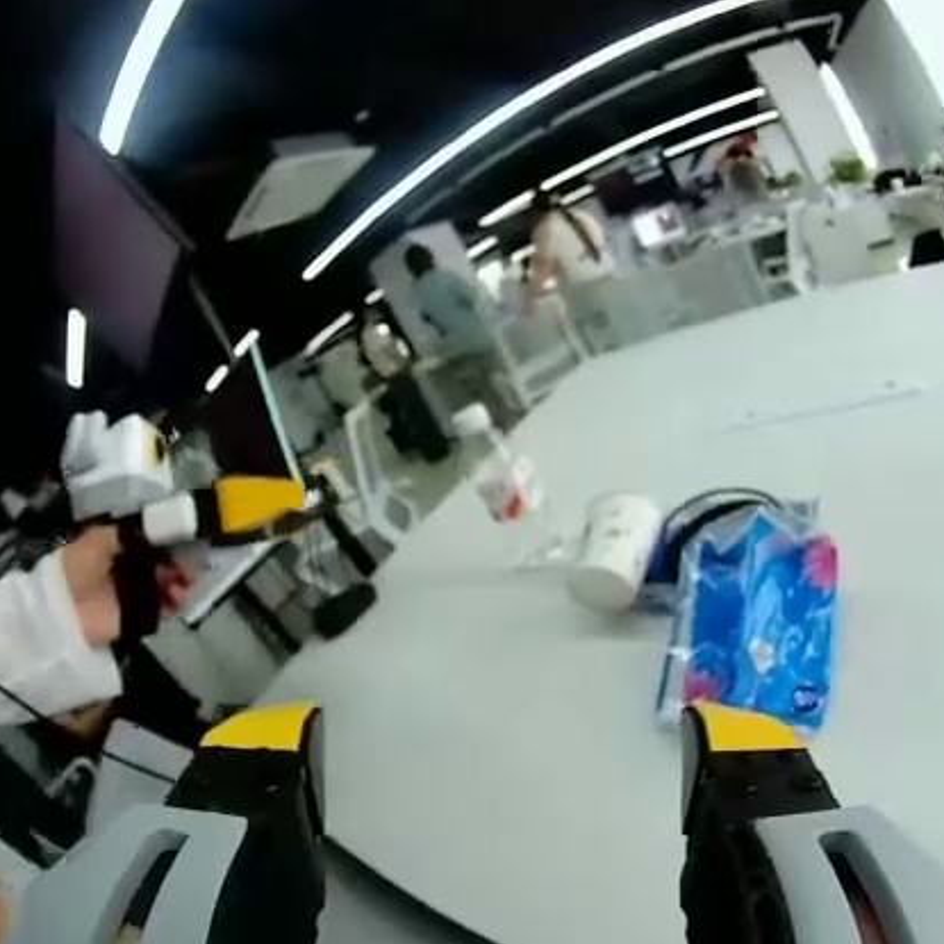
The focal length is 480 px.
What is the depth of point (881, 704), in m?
0.184
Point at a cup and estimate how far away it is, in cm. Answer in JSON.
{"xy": [626, 524], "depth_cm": 36.7}
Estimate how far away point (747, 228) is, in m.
2.770
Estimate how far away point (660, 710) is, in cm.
27.0
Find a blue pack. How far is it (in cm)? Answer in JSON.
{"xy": [751, 644], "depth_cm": 24.3}
